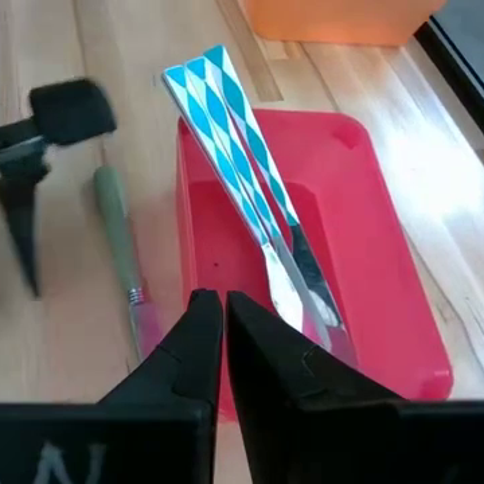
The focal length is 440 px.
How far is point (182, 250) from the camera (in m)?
0.277
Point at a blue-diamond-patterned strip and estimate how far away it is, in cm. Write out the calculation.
Pixel: (214, 54)
Endpoints: (212, 47), (293, 225)
Span in the image = √((293 - 212)² + (225 - 47)²) = 196 px
Real span ≈ 12.0 cm
Depth = focal length × real span / span in the image = 440 × 12.0 / 196 = 26.9 cm
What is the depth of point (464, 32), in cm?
197.8
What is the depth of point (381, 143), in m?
0.376
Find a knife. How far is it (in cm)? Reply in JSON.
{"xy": [145, 328], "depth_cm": 26.7}
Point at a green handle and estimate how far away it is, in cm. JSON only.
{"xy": [106, 179], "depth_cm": 31.5}
